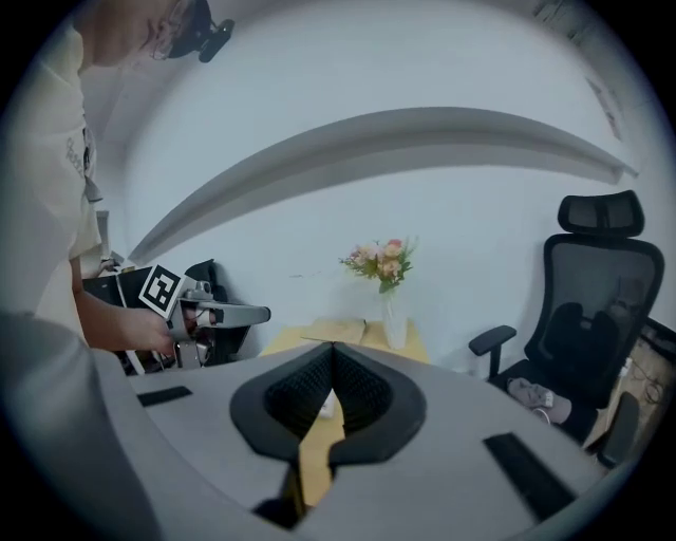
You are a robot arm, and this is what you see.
Along the viewing direction, how far away is point (419,264)?
(a) 0.581 m
(b) 0.401 m
(c) 0.276 m
a
How far off is point (378,327) from whoever took this picture?
(a) 0.875 m
(b) 1.238 m
(c) 0.437 m
(d) 0.618 m
d
what depth is point (322,215) at
(a) 0.633 m
(b) 0.345 m
a
In the actual world, point (286,208) is how far from point (419,264)?
(a) 0.601 m
(b) 0.934 m
(c) 1.452 m
(d) 0.387 m
a
Depth to point (297,166), please.
(a) 0.618 m
(b) 0.920 m
a
Can you estimate how far point (378,327) is from point (297,166)?
(a) 0.374 m
(b) 0.763 m
(c) 1.555 m
b
